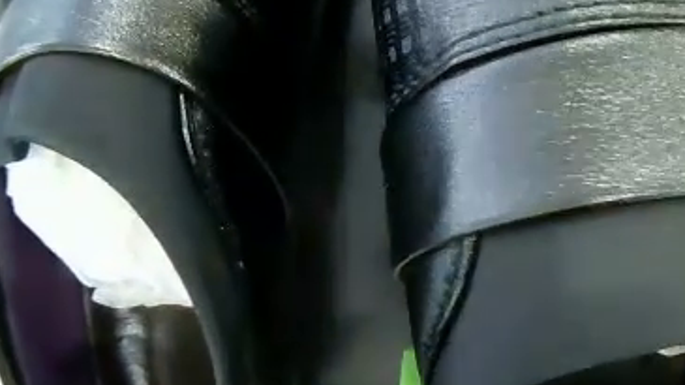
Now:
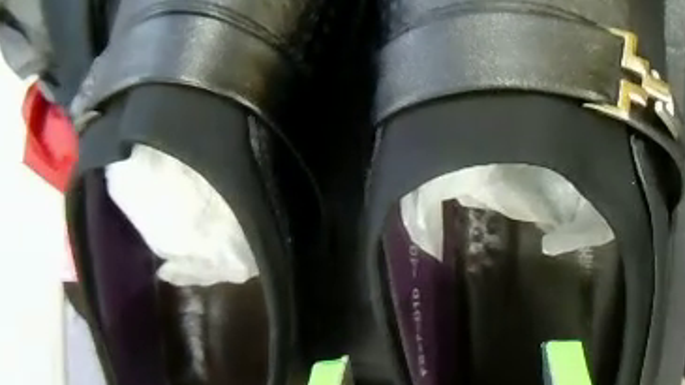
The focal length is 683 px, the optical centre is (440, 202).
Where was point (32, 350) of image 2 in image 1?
hidden
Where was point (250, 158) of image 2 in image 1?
[182, 155]
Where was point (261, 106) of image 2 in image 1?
[197, 79]
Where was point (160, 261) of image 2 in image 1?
[86, 284]
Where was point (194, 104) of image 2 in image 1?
[105, 80]
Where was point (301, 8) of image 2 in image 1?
out of view
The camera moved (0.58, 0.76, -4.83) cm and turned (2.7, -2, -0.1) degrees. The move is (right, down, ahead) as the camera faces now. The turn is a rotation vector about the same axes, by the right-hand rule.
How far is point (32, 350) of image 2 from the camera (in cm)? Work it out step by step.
Match in image 1: hidden, so can't triangulate
Estimated depth ≈ 141.1 cm
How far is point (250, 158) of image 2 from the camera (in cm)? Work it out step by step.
Match in image 1: (182, 155)
Lens distortion: too large to triangulate
Estimated depth ≈ 16.3 cm
